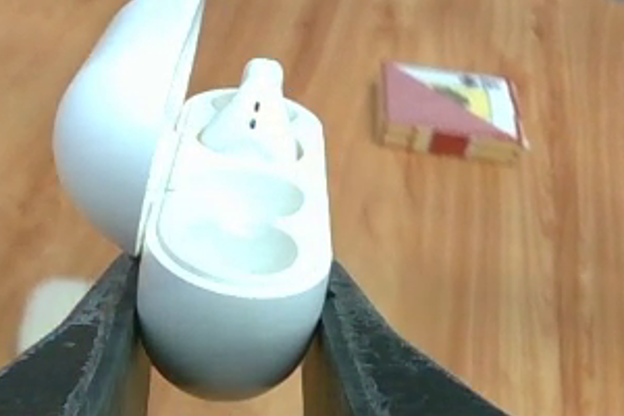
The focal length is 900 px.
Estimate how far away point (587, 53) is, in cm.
69.8
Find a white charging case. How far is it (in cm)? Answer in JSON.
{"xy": [219, 215], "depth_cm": 11.9}
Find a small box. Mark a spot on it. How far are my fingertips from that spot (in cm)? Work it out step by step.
Where the fingertips would meet: pixel (230, 272), depth: about 14.9 cm
Small box: pixel (446, 111), depth: about 58.8 cm
Forward = object depth - fingertip depth = 58.8 - 14.9 = 43.9 cm
Right of the fingertips: about 13.7 cm
Down from the fingertips: about -5.3 cm
Distance = sqrt(forward^2 + right^2 + down^2) = sqrt(43.9^2 + 13.7^2 + (-5.3)^2) = 46.3 cm
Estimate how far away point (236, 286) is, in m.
0.11
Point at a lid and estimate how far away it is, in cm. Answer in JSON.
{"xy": [121, 105], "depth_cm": 10.8}
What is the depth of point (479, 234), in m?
0.54
